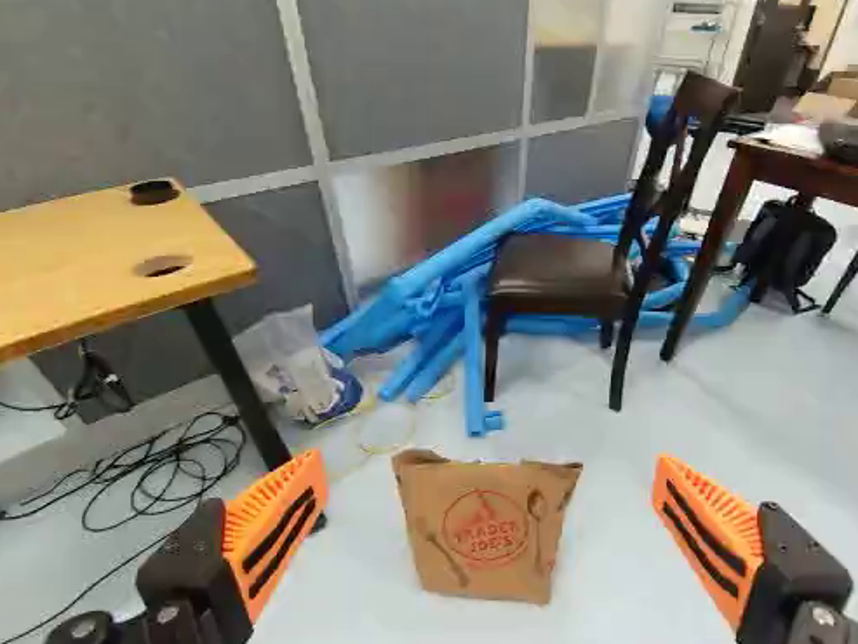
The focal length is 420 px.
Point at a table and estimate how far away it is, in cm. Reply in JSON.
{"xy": [73, 282], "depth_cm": 58.6}
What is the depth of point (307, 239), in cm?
129.3
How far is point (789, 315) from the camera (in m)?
1.905
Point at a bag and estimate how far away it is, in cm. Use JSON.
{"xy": [488, 529], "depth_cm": 89.2}
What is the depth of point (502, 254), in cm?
129.9
